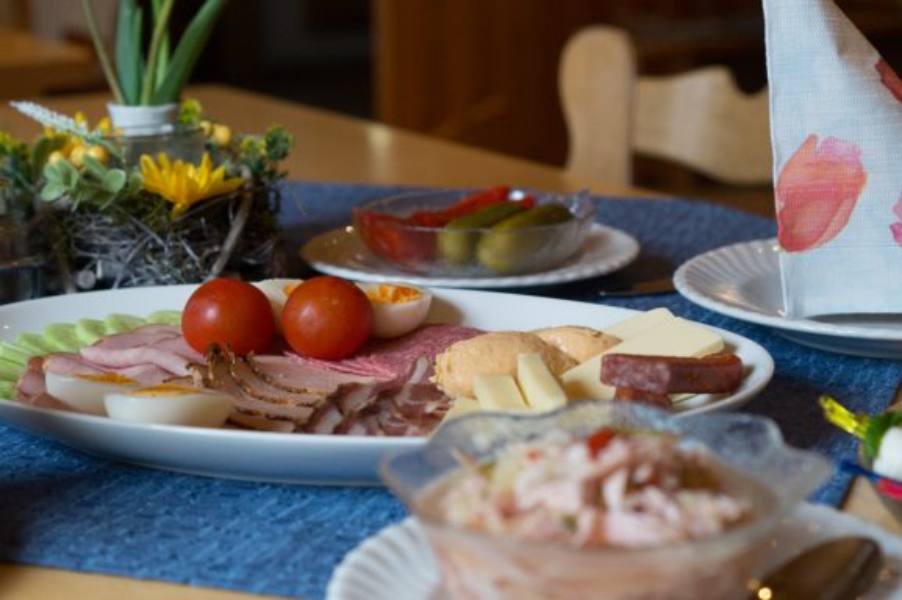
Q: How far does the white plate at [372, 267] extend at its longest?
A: about 19.4 centimeters
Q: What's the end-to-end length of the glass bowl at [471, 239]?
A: about 12.7 centimeters
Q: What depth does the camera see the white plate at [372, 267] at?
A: about 127.4 centimeters
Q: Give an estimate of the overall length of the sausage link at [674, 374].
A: about 6.0 centimeters
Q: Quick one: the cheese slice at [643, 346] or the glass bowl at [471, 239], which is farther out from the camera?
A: the glass bowl
